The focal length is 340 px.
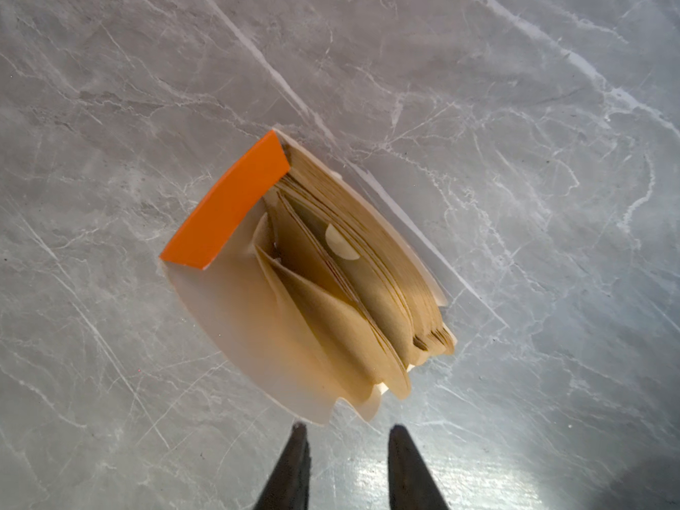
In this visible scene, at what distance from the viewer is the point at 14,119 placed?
0.256m

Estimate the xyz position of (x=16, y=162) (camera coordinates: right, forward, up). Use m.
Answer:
(-0.236, 0.257, 0.064)

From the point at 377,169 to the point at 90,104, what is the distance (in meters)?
0.206

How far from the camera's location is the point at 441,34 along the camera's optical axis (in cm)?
20.3

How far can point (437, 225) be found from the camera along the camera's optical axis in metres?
0.208

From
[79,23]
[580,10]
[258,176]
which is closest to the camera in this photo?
[258,176]

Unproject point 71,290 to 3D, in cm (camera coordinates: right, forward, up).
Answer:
(-19.3, 25.4, -2.4)

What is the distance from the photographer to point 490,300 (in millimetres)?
204

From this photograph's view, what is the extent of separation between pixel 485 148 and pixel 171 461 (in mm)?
285

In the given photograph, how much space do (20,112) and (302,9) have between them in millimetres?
218

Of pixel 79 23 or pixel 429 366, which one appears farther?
pixel 79 23

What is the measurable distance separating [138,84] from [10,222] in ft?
0.452

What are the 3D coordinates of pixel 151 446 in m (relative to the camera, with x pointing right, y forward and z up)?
(-0.132, 0.248, -0.126)

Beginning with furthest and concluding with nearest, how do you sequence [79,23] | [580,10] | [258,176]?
[79,23] > [580,10] > [258,176]

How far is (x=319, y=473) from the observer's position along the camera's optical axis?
0.227 meters

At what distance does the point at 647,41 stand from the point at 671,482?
23.3cm

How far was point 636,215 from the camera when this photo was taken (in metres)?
0.189

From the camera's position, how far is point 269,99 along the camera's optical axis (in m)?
0.223

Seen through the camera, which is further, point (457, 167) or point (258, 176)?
point (457, 167)

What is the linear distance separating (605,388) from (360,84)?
0.223 meters

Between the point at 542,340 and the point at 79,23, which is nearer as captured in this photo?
the point at 542,340

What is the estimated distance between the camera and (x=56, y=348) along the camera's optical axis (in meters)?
0.258

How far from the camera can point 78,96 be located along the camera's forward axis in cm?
24.6
